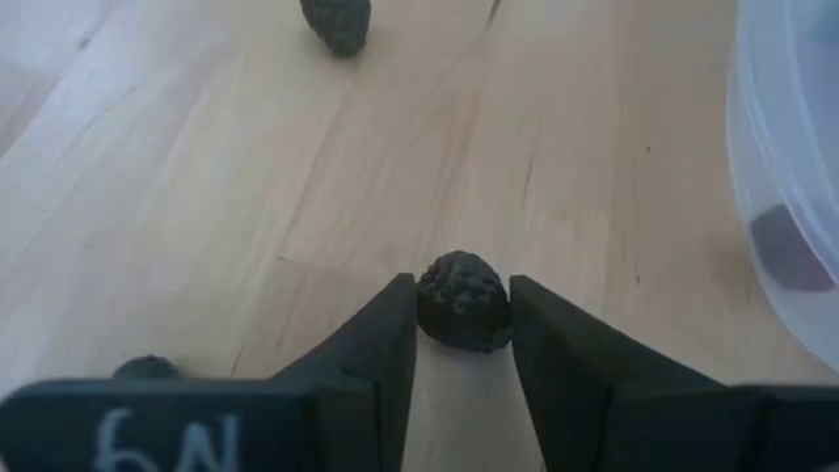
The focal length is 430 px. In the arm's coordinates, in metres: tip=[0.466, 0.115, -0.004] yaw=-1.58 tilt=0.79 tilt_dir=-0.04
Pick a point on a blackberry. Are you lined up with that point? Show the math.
Blackberry: at (463, 300)
Going straight down, the gripper lands at: (461, 308)
Gap right in the picture ≈ -0.001 m
Gap up in the picture ≈ -0.003 m
Picture right, in the arm's axes = (cos(yaw), sin(yaw)) = (cos(-1.58), sin(-1.58)) = (-0.009, -1.000)
Picture up, in the arm's axes = (-sin(yaw), cos(yaw)) = (1.000, -0.009)
Move = gap right * picture right + gap up * picture up = -0.001 * (-0.009, -1.000) + (-0.003) * (1.000, -0.009) = (-0.003, 0.001) m
New position = tip + move = (0.466, 0.115) + (-0.003, 0.001) = (0.463, 0.116) m
Length of the move = sqrt((-0.003)^2 + 0.001^2) = 0.003 m
Lined up (within 0.02 m)? 0.003 < 0.02, so yes
